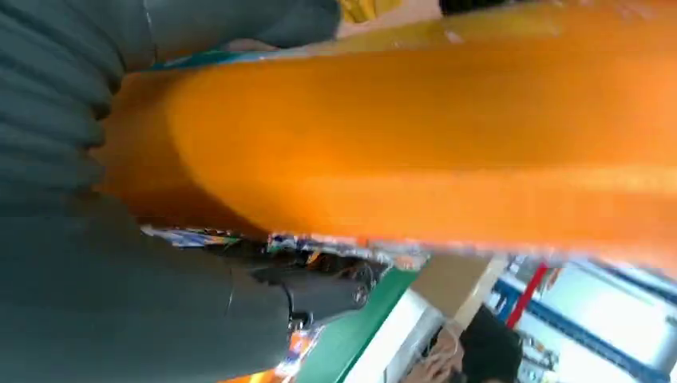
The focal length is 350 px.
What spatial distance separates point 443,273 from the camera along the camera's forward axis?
2.629 feet

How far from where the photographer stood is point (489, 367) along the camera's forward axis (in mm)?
1358

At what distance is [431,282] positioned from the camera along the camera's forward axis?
0.80 m
